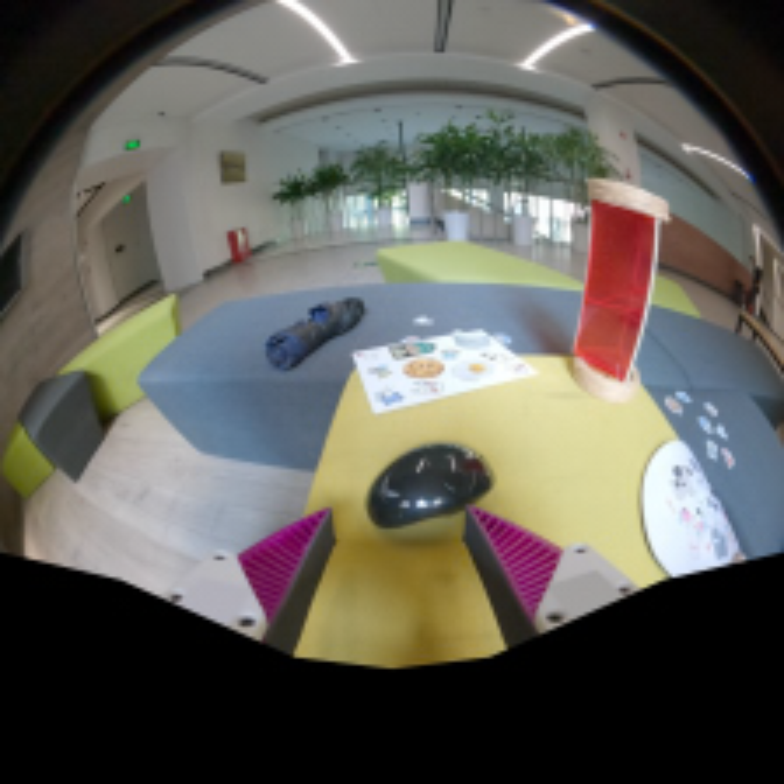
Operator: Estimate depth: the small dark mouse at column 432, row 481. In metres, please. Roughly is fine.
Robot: It's roughly 0.21 metres from the lens.
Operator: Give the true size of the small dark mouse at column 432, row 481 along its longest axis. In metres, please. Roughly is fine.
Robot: around 0.09 metres
